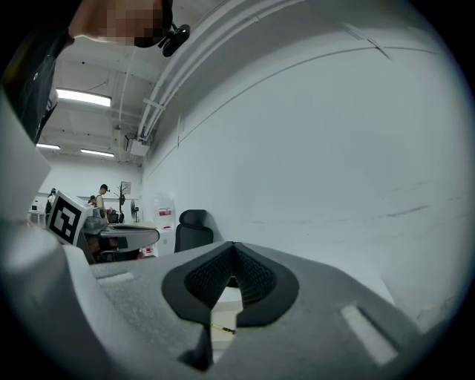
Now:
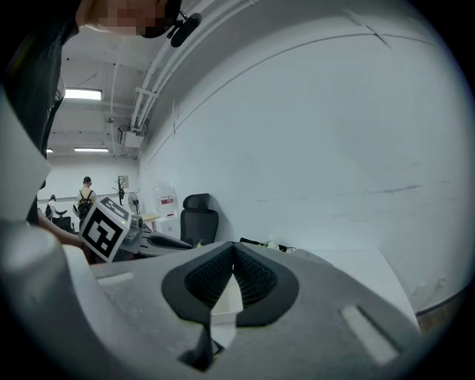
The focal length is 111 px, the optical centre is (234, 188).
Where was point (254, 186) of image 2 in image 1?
[251, 207]
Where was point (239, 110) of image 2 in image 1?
[240, 129]
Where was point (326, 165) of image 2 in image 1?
[326, 188]
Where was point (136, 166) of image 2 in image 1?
[140, 174]
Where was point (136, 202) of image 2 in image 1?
[135, 209]
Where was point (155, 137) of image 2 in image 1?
[160, 148]
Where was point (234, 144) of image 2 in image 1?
[234, 162]
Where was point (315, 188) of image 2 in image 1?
[314, 212]
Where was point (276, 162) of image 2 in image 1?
[274, 184]
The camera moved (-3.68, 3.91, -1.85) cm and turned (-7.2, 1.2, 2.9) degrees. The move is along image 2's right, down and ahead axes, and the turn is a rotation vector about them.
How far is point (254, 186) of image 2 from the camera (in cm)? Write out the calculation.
Match in image 1: (251, 207)
Lens distortion: small
Corrected for the turn = (251, 207) rotated by (7.2, -1.2, -2.9) degrees = (249, 192)
Shift in y = 192 − 186 = 6 px, too small to triangulate
Estimated depth ≈ 74.3 cm
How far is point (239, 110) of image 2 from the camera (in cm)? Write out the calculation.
Match in image 1: (240, 129)
Lens distortion: too large to triangulate
Estimated depth ≈ 77.5 cm
